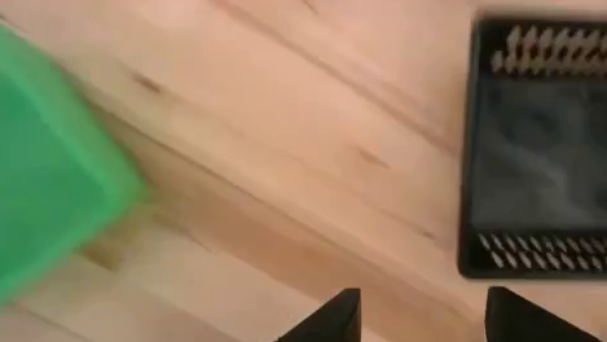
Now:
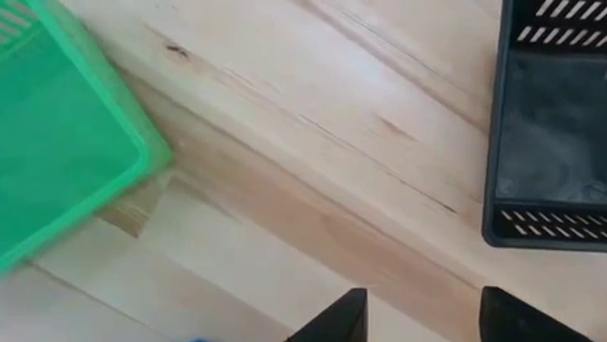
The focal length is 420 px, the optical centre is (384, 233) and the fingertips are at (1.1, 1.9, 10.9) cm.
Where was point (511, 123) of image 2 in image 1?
[484, 150]
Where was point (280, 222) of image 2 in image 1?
[261, 254]
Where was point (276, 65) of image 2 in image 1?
[252, 99]
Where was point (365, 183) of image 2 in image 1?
[344, 213]
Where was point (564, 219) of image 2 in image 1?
[543, 245]
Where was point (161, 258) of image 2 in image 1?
[142, 293]
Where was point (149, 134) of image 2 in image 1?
[122, 171]
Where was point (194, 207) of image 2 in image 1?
[175, 243]
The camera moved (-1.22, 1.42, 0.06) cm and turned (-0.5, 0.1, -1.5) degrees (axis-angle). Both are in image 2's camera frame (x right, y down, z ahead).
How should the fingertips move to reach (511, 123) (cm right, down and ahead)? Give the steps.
Same point in image 1: (484, 150)
Lens distortion: small
Corrected for the turn = (484, 150) rotated by (0.5, -0.1, 1.5) degrees = (486, 149)
Disparity in y = 149 - 123 = 26 px
Pixels from centre = 149 - 233 = -84 px
Depth = (focal length * move down - pixels from centre * move ahead) / disparity = (420 * 1.42 - (-84) * 0.06) / 26 = (596.4 - (-5.04)) / 26 = 601.44 / 26 = 23.1 cm
Right of the camera = (x - centre x) * depth / focal length = (511 - 384) * 23.1 / 420 = 7.0 cm
Down from the camera = (y - centre y) * depth / focal length = (123 - 233) * 23.1 / 420 = -6.0 cm
Offset = (right, down, depth) - fingertips = (7.0, -6.0, 23.1) - (1.1, 1.9, 10.9) = (5.9, -7.9, 12.2) cm
Between the fingers? no
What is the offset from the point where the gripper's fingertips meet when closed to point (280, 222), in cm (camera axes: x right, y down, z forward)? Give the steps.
Same point in image 1: (261, 254)
Lens distortion: small
Corrected for the turn = (261, 254) rotated by (0.5, -0.1, 1.5) degrees = (260, 247)
Disparity in y = 247 - 222 = 25 px
Pixels from centre = 247 - 233 = 14 px
Depth = (focal length * move down - pixels from centre * move ahead) / disparity = (420 * 1.42 - 14 * 0.06) / 25 = (596.4 - 0.84) / 25 = 595.56 / 25 = 23.8 cm
Right of the camera = (x - centre x) * depth / focal length = (280 - 384) * 23.8 / 420 = -5.9 cm
Down from the camera = (y - centre y) * depth / focal length = (222 - 233) * 23.8 / 420 = -0.6 cm
Offset = (right, down, depth) - fingertips = (-5.9, -0.6, 23.8) - (1.1, 1.9, 10.9) = (-7.0, -2.5, 12.9) cm
Between the fingers? no
